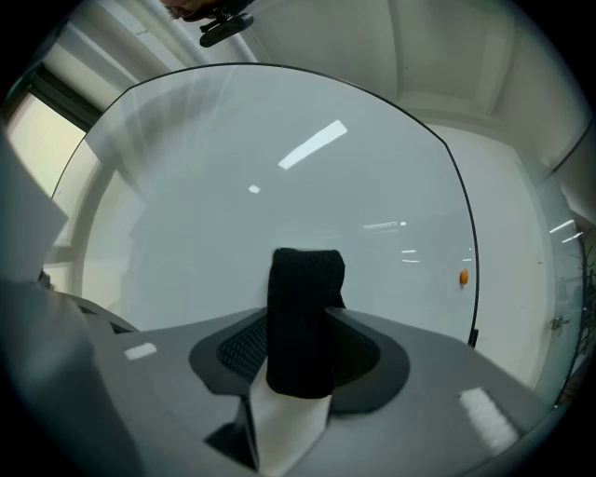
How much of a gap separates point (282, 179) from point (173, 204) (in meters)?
0.121

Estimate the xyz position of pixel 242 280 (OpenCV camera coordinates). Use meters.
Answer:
(-0.049, 0.039, 0.114)

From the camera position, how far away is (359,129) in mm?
210

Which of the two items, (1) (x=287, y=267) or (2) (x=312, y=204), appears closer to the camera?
(1) (x=287, y=267)

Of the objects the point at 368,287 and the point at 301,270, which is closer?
the point at 301,270

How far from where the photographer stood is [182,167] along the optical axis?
128 mm

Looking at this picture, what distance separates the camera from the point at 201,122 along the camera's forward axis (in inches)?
5.91

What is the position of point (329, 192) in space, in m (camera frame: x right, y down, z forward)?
(0.034, -0.050, 0.154)

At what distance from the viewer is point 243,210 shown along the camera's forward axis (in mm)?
130

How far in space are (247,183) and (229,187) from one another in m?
0.019

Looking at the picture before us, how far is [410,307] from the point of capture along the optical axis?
0.454 ft

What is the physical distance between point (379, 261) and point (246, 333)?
145 millimetres

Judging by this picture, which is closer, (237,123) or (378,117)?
(237,123)

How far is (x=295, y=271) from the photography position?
0.341 ft

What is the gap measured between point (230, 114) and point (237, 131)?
53 millimetres

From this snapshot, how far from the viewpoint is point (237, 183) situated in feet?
0.445

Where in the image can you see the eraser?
(304,317)

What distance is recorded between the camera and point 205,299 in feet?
0.338
